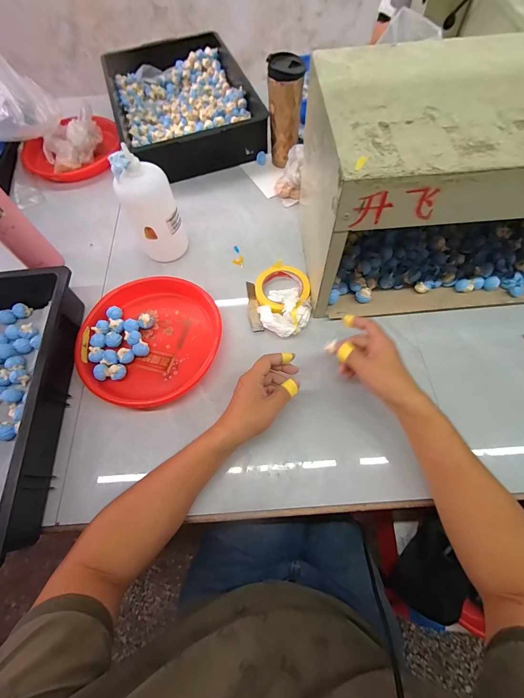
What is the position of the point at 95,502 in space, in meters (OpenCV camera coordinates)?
(-0.253, 0.232, 0.456)

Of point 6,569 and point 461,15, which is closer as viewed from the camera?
point 461,15

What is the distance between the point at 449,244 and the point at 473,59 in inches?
10.79

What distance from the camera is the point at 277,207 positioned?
2.290ft

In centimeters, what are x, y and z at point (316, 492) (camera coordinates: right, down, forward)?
(8.1, 21.4, 44.8)

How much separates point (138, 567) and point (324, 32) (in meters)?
2.267

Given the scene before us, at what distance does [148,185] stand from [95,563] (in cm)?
56.0

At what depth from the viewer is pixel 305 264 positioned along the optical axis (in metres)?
0.628

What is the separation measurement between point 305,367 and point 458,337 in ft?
0.931

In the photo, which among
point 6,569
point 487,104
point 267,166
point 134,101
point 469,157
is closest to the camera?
point 469,157

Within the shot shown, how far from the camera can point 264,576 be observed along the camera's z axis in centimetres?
48.2

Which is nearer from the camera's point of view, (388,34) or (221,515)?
(221,515)

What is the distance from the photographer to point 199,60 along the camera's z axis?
869 mm

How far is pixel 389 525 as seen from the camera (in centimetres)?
66.8

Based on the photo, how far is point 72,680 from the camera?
0.263 metres

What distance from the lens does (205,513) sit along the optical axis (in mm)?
438

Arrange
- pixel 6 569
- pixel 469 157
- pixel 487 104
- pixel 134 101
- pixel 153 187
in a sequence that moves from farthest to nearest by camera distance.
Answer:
1. pixel 6 569
2. pixel 134 101
3. pixel 153 187
4. pixel 487 104
5. pixel 469 157

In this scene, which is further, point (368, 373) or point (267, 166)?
point (267, 166)

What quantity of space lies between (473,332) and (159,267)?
629 mm

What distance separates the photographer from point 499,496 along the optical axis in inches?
13.66

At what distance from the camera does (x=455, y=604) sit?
0.543 m

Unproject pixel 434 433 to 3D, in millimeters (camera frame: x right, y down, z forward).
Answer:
(216, 107, 376)

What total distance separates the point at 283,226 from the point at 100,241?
41.3cm
